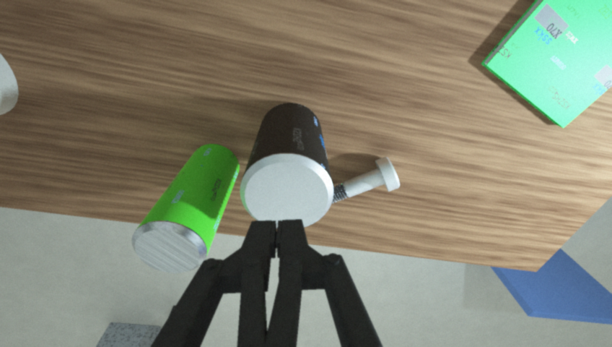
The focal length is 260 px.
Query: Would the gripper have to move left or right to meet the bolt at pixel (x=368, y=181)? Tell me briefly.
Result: Right for the bolt at pixel (x=368, y=181).
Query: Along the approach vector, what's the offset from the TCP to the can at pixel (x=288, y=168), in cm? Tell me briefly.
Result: That'd be 5.4 cm.
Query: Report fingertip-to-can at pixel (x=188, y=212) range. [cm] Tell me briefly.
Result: I estimate 10.2 cm.
